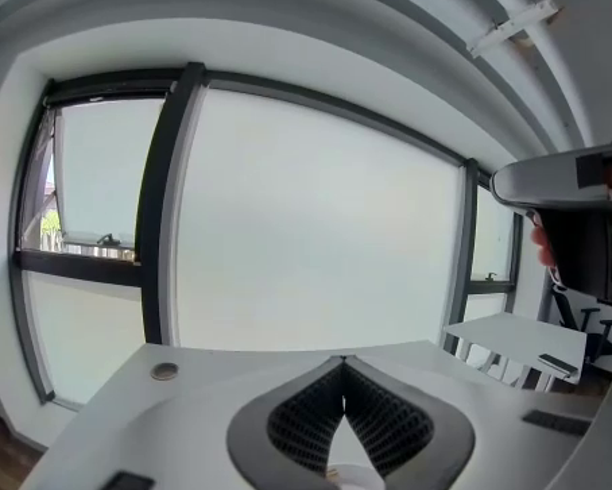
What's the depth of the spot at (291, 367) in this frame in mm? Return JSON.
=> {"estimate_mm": 471}
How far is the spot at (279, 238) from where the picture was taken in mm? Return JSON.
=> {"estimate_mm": 904}
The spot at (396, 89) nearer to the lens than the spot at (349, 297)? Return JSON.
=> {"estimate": true}
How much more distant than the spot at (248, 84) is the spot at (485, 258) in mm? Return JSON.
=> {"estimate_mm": 429}
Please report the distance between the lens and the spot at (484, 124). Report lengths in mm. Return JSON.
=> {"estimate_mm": 753}
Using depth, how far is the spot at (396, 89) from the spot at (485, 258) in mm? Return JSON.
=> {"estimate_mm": 1378}
